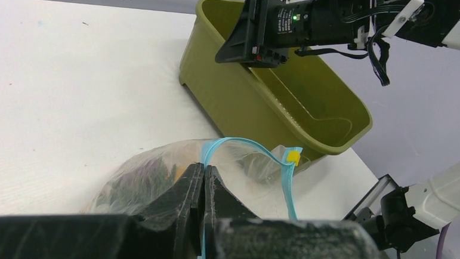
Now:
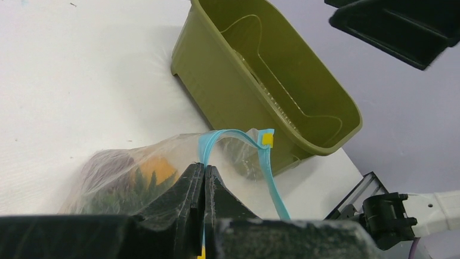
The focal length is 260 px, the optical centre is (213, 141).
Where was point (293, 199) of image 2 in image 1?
[308, 201]
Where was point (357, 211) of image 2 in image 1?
[374, 214]
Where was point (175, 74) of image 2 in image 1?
[183, 84]
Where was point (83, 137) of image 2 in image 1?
[97, 146]
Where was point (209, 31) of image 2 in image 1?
[214, 39]
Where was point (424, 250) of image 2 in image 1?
[450, 254]
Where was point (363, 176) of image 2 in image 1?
[378, 179]
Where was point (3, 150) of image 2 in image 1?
[22, 159]
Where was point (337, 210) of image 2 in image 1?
[353, 213]
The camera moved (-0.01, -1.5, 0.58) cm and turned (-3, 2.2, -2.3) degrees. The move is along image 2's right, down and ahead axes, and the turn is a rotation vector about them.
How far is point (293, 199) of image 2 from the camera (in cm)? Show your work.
In image 1: (308, 201)
Lens distortion: small
With the camera's turn undone = (308, 201) rotated by (3, -2.2, 2.3) degrees = (294, 190)
Shift in y = 190 - 199 = -9 px, too small to triangulate
Estimated depth ≈ 55.3 cm
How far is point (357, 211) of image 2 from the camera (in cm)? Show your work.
In image 1: (374, 214)
Lens distortion: small
With the camera's turn undone = (374, 214) rotated by (3, -2.2, 2.3) degrees = (356, 204)
Shift in y = 204 - 211 = -7 px, too small to triangulate
Estimated depth ≈ 63.1 cm
